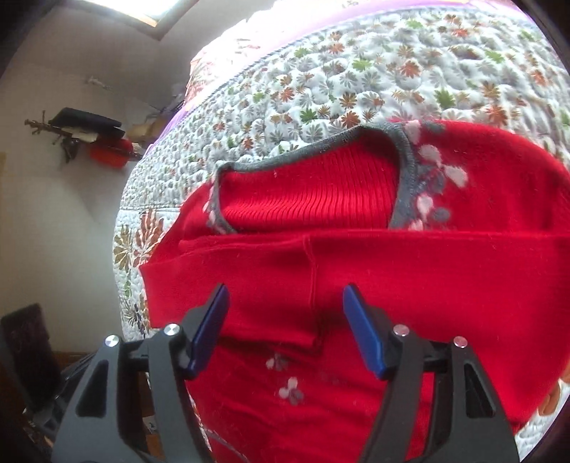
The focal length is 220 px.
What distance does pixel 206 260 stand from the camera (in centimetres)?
21.9

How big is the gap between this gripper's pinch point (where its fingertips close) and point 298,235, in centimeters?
4.0

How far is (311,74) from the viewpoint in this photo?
137 mm

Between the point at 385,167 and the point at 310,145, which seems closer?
the point at 385,167

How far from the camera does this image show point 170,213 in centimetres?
32.6

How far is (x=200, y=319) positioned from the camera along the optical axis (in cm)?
8.5

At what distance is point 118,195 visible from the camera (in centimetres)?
175.1

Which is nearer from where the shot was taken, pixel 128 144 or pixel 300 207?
pixel 300 207

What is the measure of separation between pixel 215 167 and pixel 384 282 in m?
0.209

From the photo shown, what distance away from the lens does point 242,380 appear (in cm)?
19.6

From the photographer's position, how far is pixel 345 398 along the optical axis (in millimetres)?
127

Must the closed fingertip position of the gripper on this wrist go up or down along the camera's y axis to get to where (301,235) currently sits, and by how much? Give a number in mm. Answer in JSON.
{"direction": "up", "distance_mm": 35}

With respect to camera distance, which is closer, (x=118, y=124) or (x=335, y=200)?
(x=335, y=200)

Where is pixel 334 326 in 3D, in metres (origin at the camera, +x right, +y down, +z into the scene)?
(0.032, 0.061, 0.134)

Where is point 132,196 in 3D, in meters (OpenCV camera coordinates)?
(-0.443, -0.107, 0.509)

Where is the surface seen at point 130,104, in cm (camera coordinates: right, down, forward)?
(-174.4, -143.8, 165.2)

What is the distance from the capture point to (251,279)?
17.5cm

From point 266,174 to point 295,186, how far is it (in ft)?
0.100

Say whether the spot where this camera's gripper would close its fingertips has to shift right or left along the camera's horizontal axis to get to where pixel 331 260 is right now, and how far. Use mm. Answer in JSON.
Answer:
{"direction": "right", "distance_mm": 27}

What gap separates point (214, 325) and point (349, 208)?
3.94 inches

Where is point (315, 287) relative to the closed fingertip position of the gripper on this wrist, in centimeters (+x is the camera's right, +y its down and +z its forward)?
(1.8, -0.1, 1.1)

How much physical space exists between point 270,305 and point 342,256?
0.071 metres

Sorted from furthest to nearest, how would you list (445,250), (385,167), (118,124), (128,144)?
(128,144) > (118,124) > (385,167) > (445,250)

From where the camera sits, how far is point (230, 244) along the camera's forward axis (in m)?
0.190

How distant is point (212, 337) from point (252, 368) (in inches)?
5.30

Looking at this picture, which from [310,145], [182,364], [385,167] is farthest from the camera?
[310,145]

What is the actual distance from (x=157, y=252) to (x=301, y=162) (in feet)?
1.023
